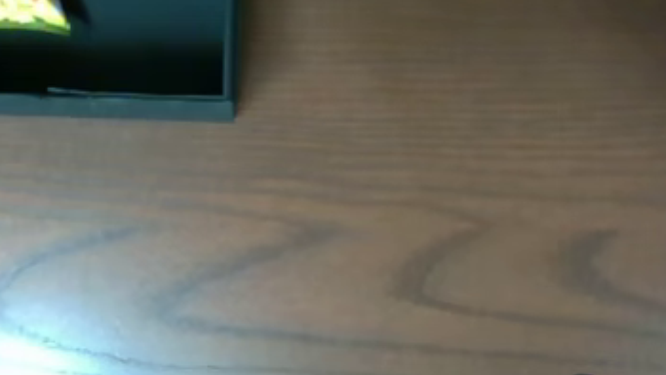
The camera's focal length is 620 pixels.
Prompt: How far away does the spot at (305, 358) sit from the point where this was shot? Measure in millimetres. No need to be exact.
Response: ~346 millimeters

Prompt: depth from camera for the spot at (37, 172)
Measure in millimetres. No need to be exact.
Response: ~323 millimeters

Prompt: How far into the scene is the spot at (419, 269), counting from the camera? Measure in millimetres. No need to be exact.
Response: ~355 millimeters

Prompt: How far does the spot at (117, 164) lie from the point of view of this shot? Measure in millimetres. No need to be exact.
Response: ~329 millimeters

Prompt: Along the viewing direction, how far away is the spot at (528, 374)? Measure in millimetres. No need to be exact.
Response: ~365 millimeters

Prompt: At what distance from the camera does the spot at (600, 324) appear? Measure in millimetres. No need to be exact.
Response: ~371 millimeters

